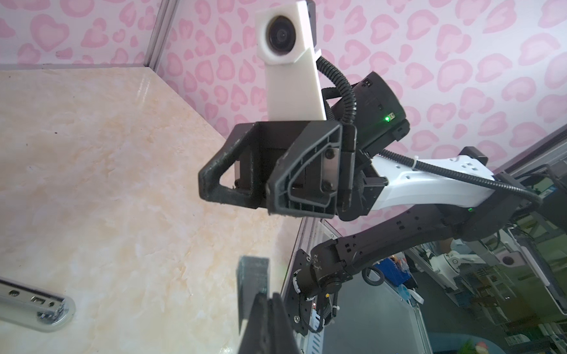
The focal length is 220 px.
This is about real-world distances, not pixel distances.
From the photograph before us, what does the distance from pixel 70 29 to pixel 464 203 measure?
0.836 m

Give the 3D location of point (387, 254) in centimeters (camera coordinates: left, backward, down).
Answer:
(-19.0, -41.7, 13.4)

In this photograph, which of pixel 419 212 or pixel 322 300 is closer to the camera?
pixel 419 212

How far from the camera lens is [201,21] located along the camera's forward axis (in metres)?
0.668

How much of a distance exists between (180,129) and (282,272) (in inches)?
18.20

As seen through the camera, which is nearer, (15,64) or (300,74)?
(300,74)

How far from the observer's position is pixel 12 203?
279 millimetres

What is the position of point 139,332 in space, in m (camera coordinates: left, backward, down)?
(0.205, -0.291, 0.208)

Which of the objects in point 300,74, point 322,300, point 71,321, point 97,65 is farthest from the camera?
point 97,65

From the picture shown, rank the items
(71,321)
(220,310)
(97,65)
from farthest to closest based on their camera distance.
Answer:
(97,65) > (220,310) > (71,321)

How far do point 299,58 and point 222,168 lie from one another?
0.092 metres

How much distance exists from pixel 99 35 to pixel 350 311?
960mm

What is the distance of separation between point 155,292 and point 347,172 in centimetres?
35.0

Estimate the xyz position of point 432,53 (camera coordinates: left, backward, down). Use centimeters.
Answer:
(-36.4, -57.2, -28.5)

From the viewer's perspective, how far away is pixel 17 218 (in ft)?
0.899

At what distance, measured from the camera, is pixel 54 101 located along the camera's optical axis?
1.349 feet

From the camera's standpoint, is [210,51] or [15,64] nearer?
[15,64]

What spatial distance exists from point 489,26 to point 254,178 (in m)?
0.679

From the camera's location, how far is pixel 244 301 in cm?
9.3

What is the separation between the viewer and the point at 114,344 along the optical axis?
10.51 inches

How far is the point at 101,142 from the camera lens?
42.5cm

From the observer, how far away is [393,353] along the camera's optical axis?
618mm

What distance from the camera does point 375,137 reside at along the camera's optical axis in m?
0.230
